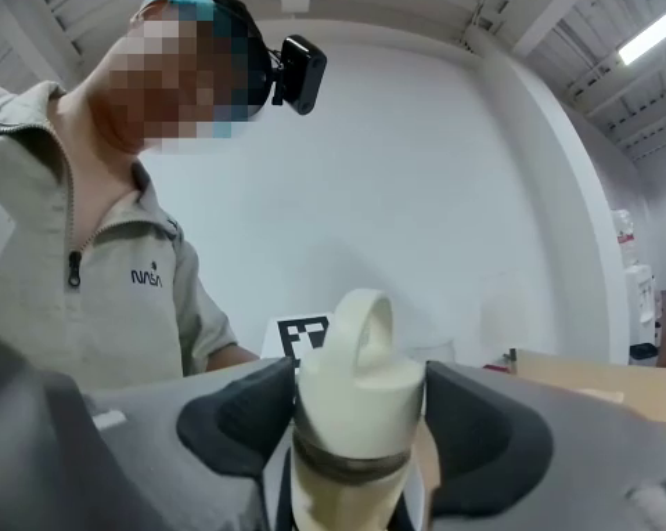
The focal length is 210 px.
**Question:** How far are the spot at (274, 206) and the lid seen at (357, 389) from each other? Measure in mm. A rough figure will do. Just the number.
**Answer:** 654

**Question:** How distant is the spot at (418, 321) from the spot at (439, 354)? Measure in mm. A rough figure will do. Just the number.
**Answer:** 166

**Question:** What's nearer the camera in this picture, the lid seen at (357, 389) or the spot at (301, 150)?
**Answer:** lid seen at (357, 389)

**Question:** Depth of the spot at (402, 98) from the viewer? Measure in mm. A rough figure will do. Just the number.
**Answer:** 786

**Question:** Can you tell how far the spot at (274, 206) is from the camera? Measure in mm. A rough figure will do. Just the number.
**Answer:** 651

